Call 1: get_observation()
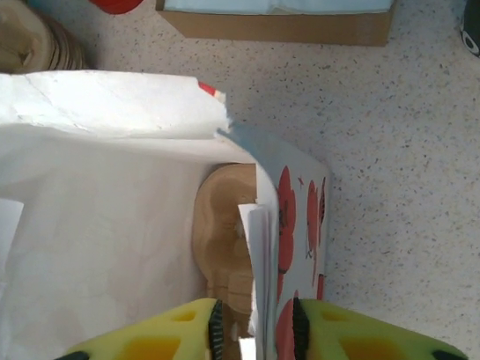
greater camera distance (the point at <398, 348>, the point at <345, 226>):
The point at <345, 226>
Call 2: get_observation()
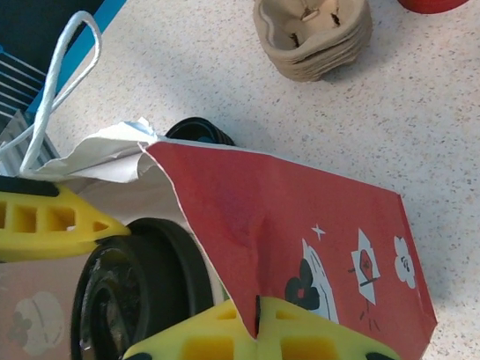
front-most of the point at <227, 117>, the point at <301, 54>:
The point at <301, 54>
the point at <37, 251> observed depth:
5.3 inches
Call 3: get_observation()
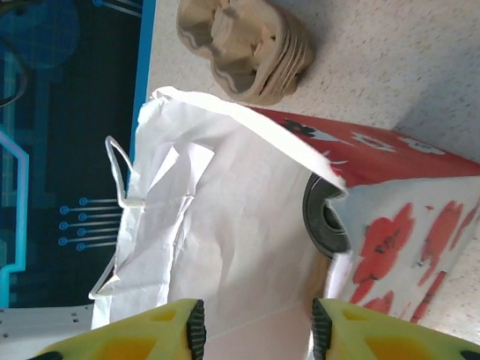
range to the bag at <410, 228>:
6.0 inches
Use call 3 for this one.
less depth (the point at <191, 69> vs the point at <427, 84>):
The point at <427, 84>
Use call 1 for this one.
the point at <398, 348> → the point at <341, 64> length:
11.7 inches
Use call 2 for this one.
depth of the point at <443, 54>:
13.4 inches
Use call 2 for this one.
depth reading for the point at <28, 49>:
25.9 inches
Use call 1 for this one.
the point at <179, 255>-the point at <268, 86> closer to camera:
The point at <179, 255>
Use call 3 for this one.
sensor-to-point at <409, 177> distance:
5.6 inches
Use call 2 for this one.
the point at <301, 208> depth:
4.8 inches
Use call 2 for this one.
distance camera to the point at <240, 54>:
18.5 inches
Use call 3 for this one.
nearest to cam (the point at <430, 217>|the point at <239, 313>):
The point at <430, 217>
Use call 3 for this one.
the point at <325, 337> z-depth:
3.1 inches
